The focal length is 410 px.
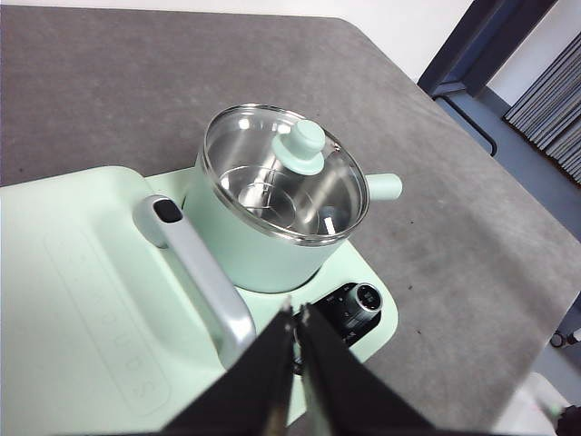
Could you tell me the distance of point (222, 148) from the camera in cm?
36.7

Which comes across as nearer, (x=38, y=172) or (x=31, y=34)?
(x=38, y=172)

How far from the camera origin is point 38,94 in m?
0.486

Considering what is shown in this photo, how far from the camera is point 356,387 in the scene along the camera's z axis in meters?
0.078

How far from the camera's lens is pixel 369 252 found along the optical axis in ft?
1.820

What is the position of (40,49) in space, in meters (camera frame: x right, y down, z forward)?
(-0.331, -0.218, 0.532)

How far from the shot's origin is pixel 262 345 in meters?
0.095

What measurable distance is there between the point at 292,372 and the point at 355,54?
0.935 metres

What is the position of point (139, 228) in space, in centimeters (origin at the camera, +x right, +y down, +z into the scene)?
(-12.4, 0.8, 32.5)

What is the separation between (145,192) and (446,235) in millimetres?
471

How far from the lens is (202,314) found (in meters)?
0.301

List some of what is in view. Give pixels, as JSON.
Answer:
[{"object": "steamer", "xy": [272, 218]}]

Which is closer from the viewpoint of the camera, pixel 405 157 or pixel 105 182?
pixel 105 182

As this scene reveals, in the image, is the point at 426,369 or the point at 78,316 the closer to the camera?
the point at 78,316

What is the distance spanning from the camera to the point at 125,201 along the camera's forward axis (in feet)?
1.113

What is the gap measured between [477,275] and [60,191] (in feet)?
1.818

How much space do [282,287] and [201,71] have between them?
420 millimetres

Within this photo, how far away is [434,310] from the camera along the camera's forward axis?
21.15 inches
